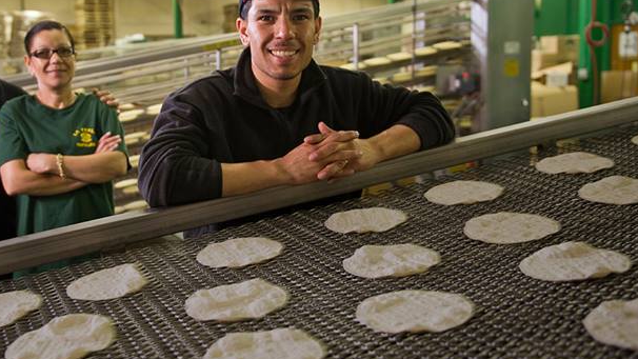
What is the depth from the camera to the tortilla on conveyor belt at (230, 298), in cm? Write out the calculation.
Edge pixels: (186, 312), (287, 292)
True size across the line of sight ≈ 18.0 cm
Size in pixels = √((287 − 186)² + (312 − 292)²) = 103 px
Focal length ≈ 660 px
Distance from the camera = focal length × true size ÷ size in pixels = 660 × 18.0 ÷ 103 = 115.3 cm
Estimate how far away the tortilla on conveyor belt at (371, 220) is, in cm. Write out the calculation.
Edge pixels: (324, 222), (407, 217)
True size across the line of sight ≈ 18.8 cm
Size in pixels = √((407 − 324)² + (222 − 217)²) = 83 px
Distance from the camera = focal length × true size ÷ size in pixels = 660 × 18.8 ÷ 83 = 149.5 cm
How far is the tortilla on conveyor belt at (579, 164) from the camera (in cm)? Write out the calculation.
Edge pixels: (534, 164), (613, 161)
True size across the line of sight ≈ 20.1 cm
Size in pixels = √((613 − 534)² + (164 − 161)²) = 79 px
Distance from the camera = focal length × true size ÷ size in pixels = 660 × 20.1 ÷ 79 = 167.9 cm
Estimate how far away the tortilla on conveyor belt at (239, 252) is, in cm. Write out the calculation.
Edge pixels: (195, 257), (284, 247)
True size across the line of sight ≈ 18.7 cm
Size in pixels = √((284 − 195)² + (257 − 247)²) = 90 px
Distance from the camera = focal length × true size ÷ size in pixels = 660 × 18.7 ÷ 90 = 137.1 cm
